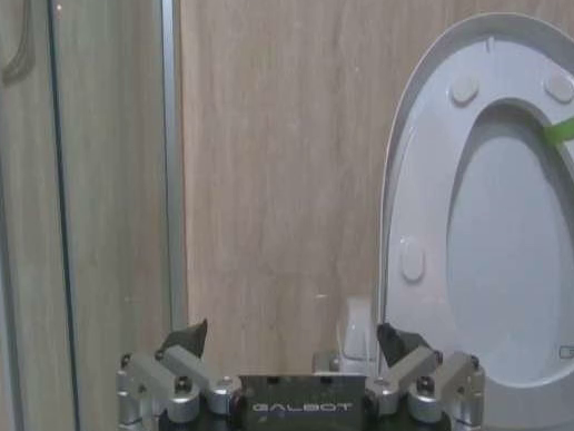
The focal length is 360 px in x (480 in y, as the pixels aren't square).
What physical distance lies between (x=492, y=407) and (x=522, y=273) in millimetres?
162

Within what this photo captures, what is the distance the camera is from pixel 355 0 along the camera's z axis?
846 millimetres

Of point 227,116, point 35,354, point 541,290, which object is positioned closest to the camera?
point 35,354

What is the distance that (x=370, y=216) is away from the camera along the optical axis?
33.23 inches

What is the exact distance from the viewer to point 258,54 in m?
0.85

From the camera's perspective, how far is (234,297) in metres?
0.89

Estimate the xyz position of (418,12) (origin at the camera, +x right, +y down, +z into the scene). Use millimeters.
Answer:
(306, -354, 847)

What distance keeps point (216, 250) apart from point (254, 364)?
24.1 centimetres

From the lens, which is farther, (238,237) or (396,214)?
(238,237)

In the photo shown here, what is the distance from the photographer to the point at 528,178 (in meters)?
0.56

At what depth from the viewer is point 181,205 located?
618 mm

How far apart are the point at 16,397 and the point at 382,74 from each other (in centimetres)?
81.3

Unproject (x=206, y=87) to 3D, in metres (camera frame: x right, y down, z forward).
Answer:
(-0.193, -0.227, 0.851)

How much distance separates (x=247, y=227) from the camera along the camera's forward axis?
33.96 inches

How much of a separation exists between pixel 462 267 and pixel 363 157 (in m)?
0.33

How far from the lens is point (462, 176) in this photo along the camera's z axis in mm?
571

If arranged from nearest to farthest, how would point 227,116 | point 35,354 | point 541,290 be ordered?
point 35,354
point 541,290
point 227,116

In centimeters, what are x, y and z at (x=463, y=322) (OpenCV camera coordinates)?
(27.7, 12.7, 57.0)

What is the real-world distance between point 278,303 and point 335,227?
197mm

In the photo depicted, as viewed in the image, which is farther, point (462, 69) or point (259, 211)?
point (259, 211)

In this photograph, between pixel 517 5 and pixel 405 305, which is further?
pixel 517 5

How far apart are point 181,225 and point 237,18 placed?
0.43 meters

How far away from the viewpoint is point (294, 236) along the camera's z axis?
2.828 ft
